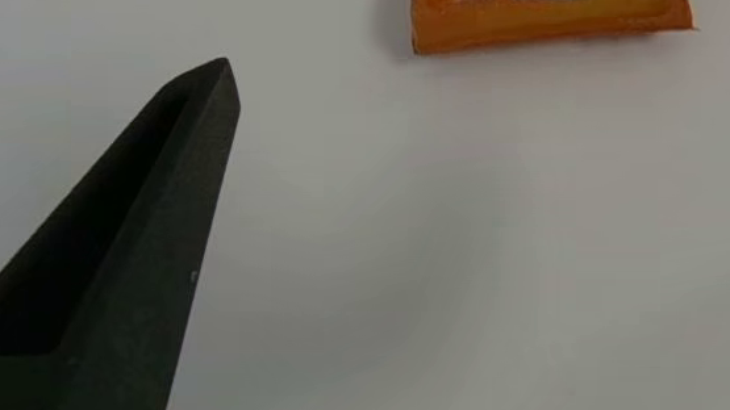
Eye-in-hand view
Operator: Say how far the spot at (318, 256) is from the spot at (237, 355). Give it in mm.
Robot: Approximately 42 mm.
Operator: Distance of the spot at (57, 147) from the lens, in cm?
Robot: 32.0 cm from the camera.
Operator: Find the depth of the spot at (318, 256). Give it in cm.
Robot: It's 28.8 cm away.
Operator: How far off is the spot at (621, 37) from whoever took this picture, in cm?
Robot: About 26.4 cm.
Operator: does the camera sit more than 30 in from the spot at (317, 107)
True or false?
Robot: False.
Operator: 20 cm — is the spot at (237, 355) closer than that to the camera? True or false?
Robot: False.
